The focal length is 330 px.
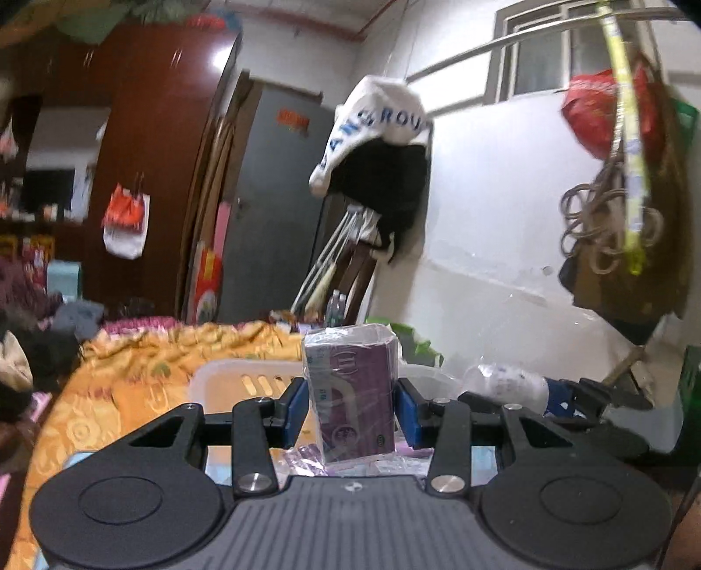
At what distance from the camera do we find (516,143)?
86.9 cm

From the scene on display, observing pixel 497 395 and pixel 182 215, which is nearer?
pixel 497 395

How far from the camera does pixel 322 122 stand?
92.33 inches

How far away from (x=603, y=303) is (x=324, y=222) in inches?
96.77

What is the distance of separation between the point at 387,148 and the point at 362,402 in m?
1.30

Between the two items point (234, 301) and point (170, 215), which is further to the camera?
point (234, 301)

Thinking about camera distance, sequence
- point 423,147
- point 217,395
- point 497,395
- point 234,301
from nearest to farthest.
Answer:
point 497,395 → point 217,395 → point 423,147 → point 234,301

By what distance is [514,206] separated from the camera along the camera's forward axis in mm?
888

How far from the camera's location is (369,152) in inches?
46.58

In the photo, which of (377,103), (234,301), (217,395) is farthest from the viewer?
(234,301)

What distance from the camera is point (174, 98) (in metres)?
1.63

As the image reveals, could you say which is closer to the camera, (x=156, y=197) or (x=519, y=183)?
(x=519, y=183)

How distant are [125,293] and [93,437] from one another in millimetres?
1741

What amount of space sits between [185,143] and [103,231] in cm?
83.1

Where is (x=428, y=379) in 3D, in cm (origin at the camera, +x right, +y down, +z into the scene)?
(9.0, 7.8, 36.5)

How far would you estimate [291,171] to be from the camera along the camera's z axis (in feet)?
7.92

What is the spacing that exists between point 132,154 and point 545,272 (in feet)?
7.87

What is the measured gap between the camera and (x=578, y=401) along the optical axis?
7.93 inches

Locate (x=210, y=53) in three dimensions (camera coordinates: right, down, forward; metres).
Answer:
(-0.972, -1.805, 1.592)

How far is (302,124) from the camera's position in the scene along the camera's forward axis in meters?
2.30

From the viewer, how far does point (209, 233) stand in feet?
7.68

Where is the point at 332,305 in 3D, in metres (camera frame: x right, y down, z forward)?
(-0.090, -0.031, 1.690)

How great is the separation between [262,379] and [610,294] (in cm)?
54.4
